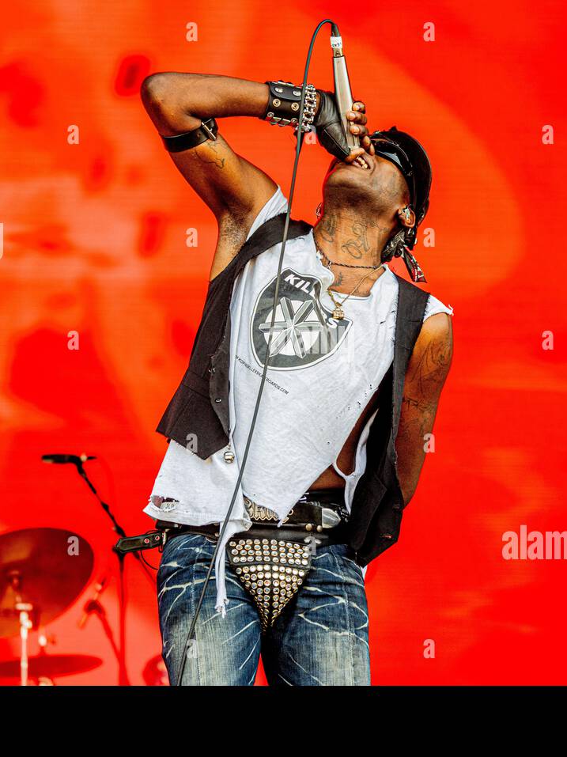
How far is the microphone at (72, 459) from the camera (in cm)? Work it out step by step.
Opposite edges: (40, 458), (96, 458)
Actual span across the line of sight ≈ 17.6 cm
Span in the image = 96 - 40 = 56 px
Focal length ≈ 1200 px
Distance from the camera = focal length × actual span / span in the image = 1200 × 17.6 / 56 = 377.1 cm
